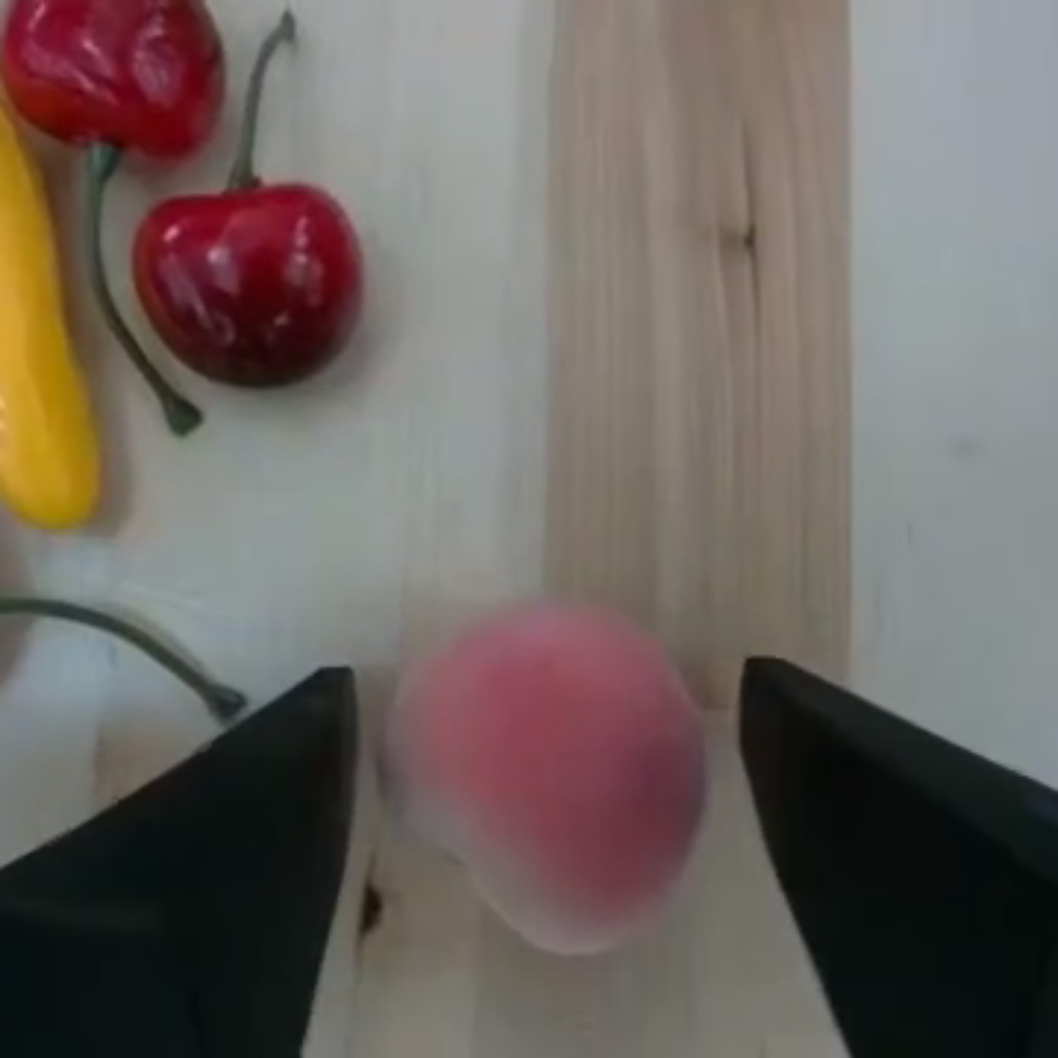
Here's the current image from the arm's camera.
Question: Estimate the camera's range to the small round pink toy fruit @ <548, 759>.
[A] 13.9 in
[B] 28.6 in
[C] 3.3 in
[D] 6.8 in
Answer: [C]

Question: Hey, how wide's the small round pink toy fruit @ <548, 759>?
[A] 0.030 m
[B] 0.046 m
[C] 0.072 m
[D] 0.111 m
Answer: [A]

